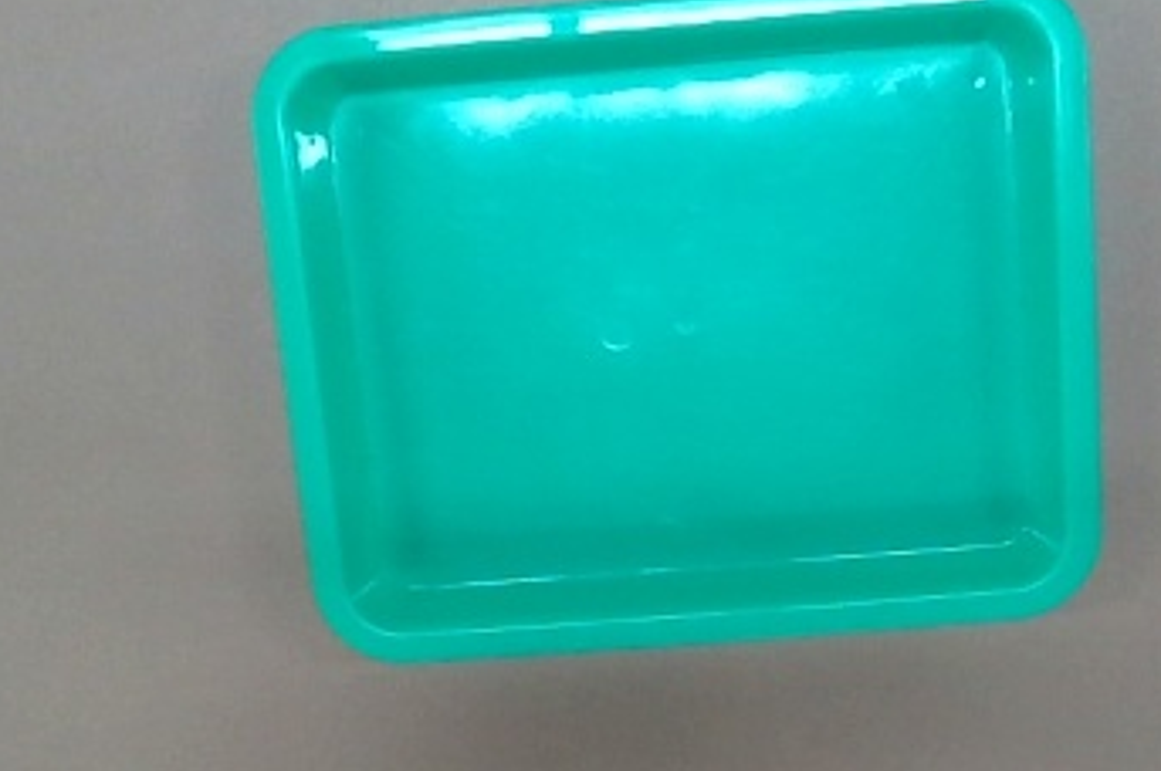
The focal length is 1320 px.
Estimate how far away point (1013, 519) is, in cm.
57.4
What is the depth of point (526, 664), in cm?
59.1
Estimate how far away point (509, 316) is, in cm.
56.1
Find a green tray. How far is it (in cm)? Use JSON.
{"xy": [685, 336], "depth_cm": 56.2}
